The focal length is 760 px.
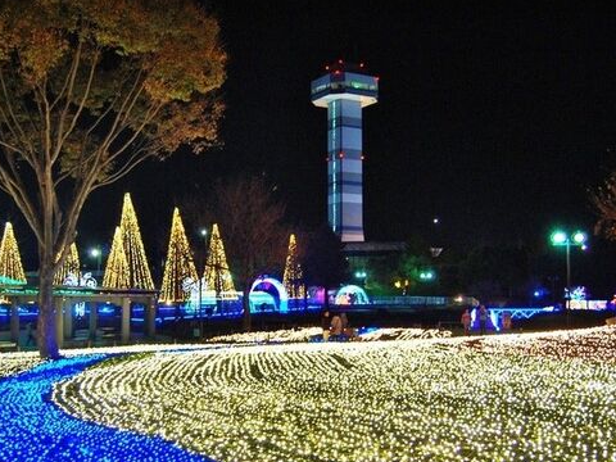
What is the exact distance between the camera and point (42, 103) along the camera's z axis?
16.4 metres

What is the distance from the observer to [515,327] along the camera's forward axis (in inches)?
1252

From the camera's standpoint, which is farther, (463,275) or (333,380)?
(463,275)

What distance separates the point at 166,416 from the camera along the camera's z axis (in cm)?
896

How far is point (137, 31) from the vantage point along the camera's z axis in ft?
48.7

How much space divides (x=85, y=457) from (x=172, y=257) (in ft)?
112

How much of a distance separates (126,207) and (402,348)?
78.6 feet

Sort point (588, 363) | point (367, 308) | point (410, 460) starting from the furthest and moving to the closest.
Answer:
point (367, 308) → point (588, 363) → point (410, 460)

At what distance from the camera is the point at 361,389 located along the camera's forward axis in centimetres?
1099

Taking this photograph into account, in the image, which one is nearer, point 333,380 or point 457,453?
point 457,453

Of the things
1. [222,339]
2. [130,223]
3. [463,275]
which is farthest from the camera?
[463,275]

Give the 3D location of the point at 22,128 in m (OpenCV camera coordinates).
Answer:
(-6.02, -2.15, 15.86)

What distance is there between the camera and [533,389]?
10.7 meters

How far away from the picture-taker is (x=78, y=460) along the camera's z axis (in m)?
6.91

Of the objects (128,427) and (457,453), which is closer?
(457,453)

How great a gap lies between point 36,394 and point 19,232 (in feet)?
196

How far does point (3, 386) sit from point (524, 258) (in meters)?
53.8

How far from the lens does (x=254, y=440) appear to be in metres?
7.56

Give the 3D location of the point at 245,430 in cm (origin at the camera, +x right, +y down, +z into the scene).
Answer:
(-67, 214, 806)

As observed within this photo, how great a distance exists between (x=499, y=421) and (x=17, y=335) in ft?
68.9

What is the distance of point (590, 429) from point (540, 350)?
8.12 metres

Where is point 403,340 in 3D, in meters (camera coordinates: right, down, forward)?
(2.68, 3.08, 21.23)

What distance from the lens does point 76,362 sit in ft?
50.4
